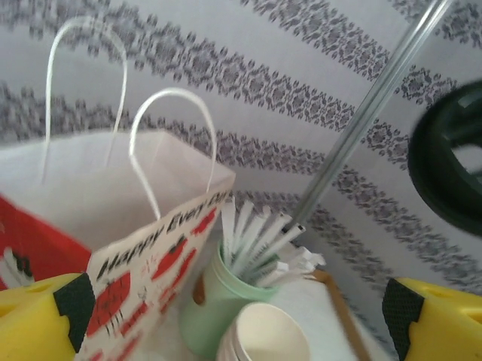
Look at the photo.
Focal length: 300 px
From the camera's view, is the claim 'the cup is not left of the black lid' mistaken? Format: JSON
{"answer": "yes"}
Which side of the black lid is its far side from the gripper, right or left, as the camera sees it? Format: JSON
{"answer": "right"}
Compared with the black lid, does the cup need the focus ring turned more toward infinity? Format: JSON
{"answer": "yes"}
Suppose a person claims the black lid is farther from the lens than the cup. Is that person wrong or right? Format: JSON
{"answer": "wrong"}
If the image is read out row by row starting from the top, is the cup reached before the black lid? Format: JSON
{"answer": "no"}
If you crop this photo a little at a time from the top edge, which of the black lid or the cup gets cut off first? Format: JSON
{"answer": "the black lid"}
